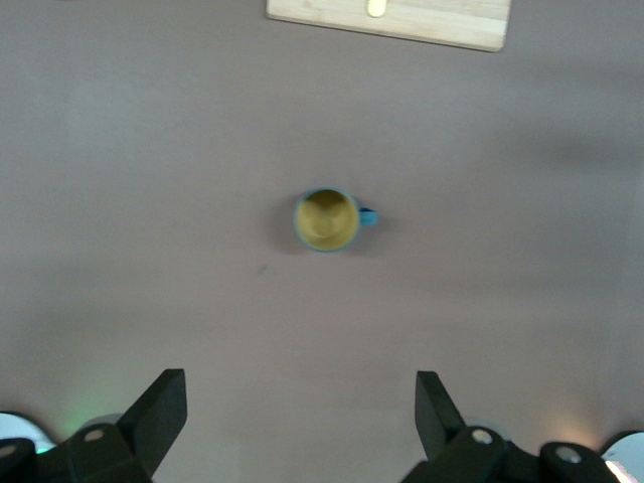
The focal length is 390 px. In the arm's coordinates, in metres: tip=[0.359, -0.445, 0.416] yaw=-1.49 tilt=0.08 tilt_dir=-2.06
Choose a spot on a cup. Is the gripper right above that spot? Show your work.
Cup: at (329, 218)
Spot straight below the gripper: (298, 249)
Gap right in the picture ≈ 0.043 m
Gap up in the picture ≈ 0.049 m
Picture right, in the arm's axes = (cos(yaw), sin(yaw)) = (cos(-1.49), sin(-1.49)) = (0.081, -0.997)
Picture up, in the arm's axes = (-sin(yaw), cos(yaw)) = (0.997, 0.081)
Move = gap right × picture right + gap up × picture up = 0.043 × (0.081, -0.997) + 0.049 × (0.997, 0.081) = (0.052, -0.039) m
Target = tip + move = (0.359, -0.445) + (0.052, -0.039) = (0.411, -0.484) m
Distance to move = √(0.052² + (-0.039)²) = 0.065 m
Lined up (within 0.02 m)? 0.065 ≥ 0.02, so no
